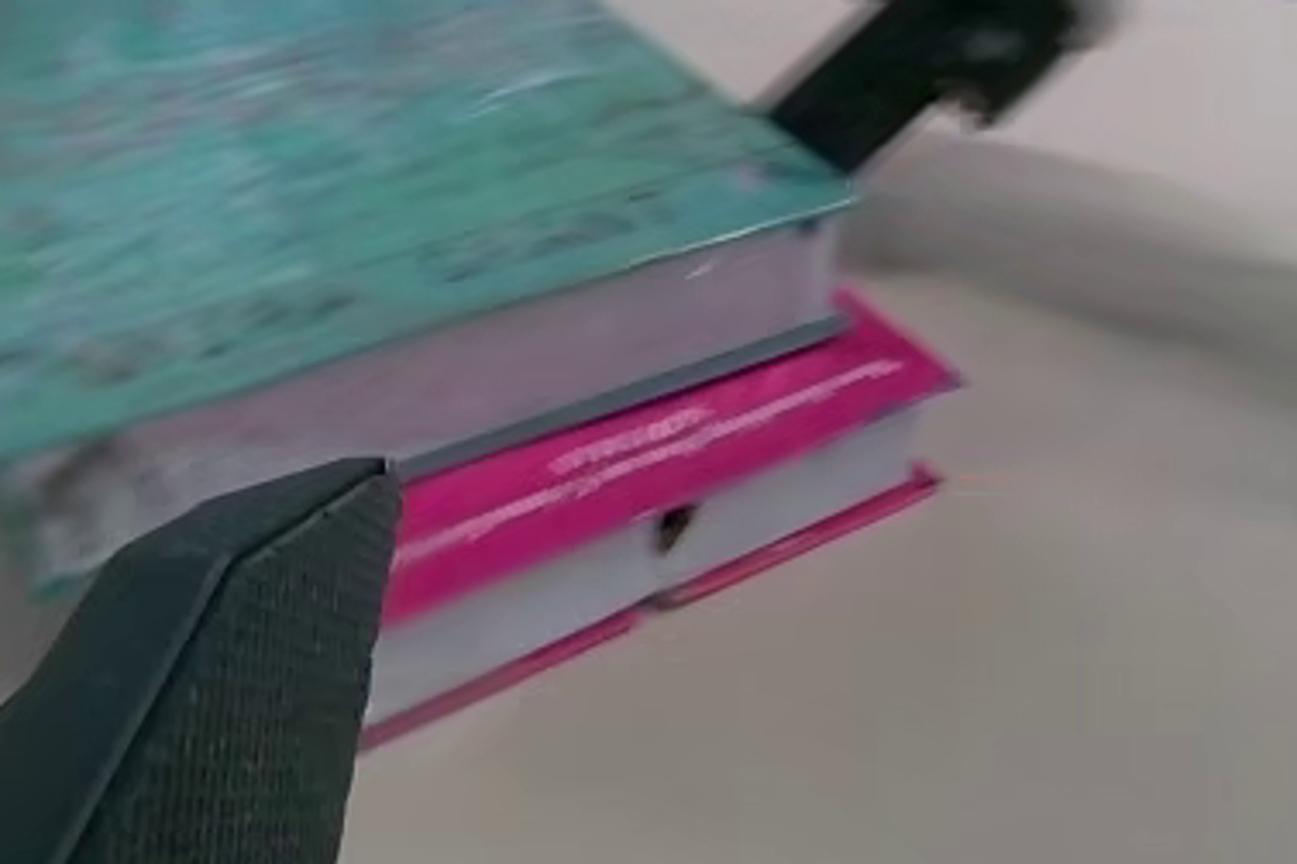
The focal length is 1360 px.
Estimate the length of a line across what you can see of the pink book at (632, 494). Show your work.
Real span ≈ 3.9 cm
Edge pixels: (599, 421), (679, 600)
Span in the image = √((679 − 599)² + (600 − 421)²) = 196 px
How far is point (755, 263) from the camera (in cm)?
27.2
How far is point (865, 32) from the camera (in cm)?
32.8
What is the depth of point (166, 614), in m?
0.069
